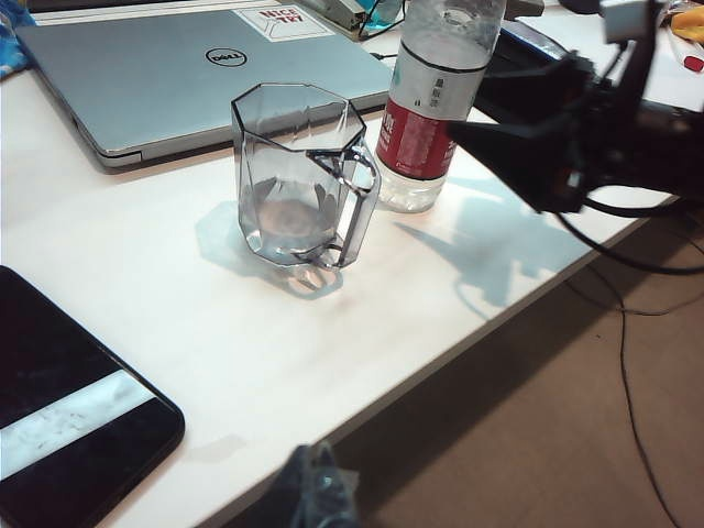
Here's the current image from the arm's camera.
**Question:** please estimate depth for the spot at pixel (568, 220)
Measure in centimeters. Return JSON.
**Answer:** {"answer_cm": 45.2}

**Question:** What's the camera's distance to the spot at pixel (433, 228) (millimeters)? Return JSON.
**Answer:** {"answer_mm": 416}

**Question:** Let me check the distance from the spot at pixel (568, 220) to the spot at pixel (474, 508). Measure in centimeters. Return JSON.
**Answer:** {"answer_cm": 81.7}

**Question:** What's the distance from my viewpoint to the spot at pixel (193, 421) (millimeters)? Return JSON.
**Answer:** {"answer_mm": 265}

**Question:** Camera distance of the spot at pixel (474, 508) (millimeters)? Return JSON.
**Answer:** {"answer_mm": 1053}

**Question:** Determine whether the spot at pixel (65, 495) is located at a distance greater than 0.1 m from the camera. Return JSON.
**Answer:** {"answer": true}

